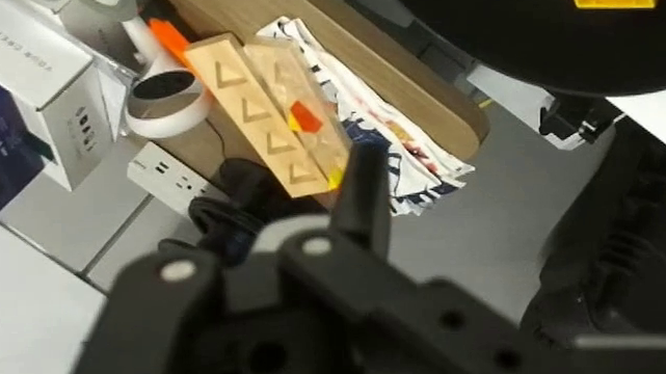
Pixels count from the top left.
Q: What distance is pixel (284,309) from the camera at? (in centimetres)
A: 11.6 centimetres.
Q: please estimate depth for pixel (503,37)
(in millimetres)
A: 337 millimetres.
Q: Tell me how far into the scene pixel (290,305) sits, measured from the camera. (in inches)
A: 4.5 inches.
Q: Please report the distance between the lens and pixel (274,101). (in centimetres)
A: 76.8 centimetres.
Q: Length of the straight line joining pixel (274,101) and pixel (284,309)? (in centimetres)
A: 66.2 centimetres.
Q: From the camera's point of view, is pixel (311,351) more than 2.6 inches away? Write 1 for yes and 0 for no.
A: 1
